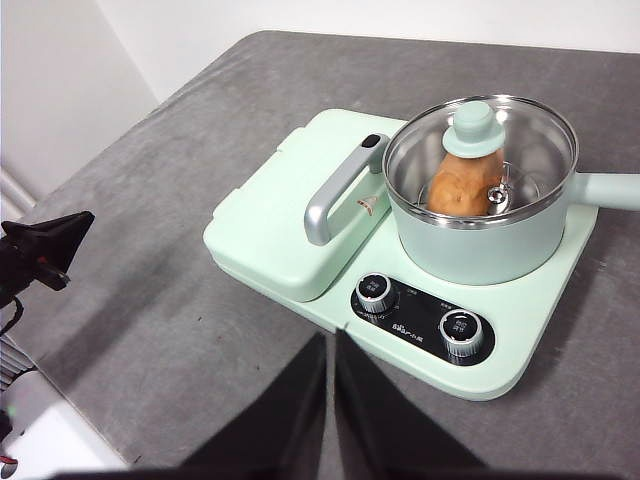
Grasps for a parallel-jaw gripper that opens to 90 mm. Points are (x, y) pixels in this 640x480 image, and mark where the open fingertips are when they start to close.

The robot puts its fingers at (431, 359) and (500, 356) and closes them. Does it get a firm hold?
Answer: No

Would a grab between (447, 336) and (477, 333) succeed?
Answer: No

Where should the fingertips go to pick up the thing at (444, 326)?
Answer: [[428, 337], [497, 335]]

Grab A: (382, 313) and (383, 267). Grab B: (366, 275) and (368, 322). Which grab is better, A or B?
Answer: B

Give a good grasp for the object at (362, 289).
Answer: [[338, 291], [410, 318]]

